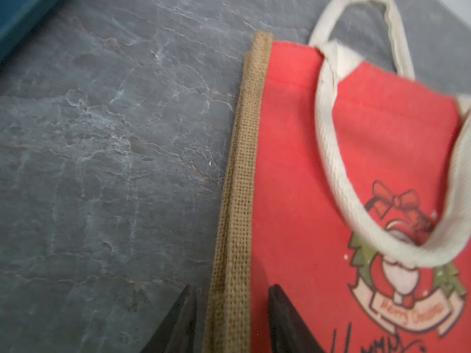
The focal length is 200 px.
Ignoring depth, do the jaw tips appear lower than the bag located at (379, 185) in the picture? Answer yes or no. yes
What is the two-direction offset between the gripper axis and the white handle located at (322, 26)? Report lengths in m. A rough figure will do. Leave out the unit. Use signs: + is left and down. (-0.09, -0.13)
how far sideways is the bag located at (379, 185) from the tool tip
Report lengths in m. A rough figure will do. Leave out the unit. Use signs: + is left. -0.11
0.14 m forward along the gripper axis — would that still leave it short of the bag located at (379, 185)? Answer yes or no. no
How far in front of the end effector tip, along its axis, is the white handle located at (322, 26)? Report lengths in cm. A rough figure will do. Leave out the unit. 18
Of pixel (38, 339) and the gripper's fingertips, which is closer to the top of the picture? the gripper's fingertips
